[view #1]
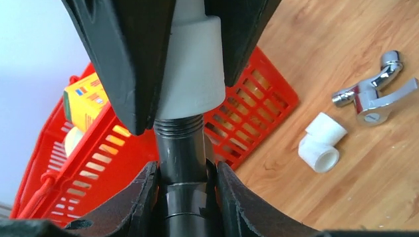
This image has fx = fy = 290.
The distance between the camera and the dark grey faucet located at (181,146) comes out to 11 centimeters.
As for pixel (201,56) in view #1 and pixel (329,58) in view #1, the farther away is pixel (329,58) in view #1.
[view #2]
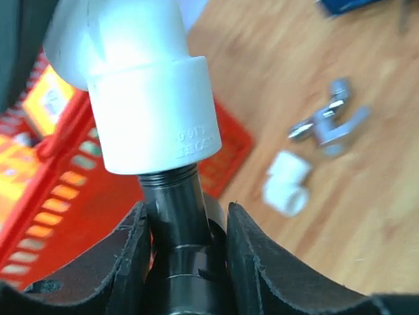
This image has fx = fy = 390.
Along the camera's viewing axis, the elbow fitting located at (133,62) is 10 centimeters out.
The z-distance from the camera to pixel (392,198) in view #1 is 28 centimeters.
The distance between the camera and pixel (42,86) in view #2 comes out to 45 centimeters.
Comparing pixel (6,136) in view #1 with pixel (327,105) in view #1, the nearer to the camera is pixel (327,105) in view #1.
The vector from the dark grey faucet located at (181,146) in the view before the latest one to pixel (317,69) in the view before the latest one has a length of 38 centimeters.
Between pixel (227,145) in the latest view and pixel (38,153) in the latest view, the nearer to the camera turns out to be pixel (38,153) in the latest view.
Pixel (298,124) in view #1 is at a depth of 41 centimeters.
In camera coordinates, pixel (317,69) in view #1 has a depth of 44 centimeters.
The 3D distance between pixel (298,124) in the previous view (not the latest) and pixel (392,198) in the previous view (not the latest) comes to 16 centimeters.
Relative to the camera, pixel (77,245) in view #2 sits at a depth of 40 centimeters.
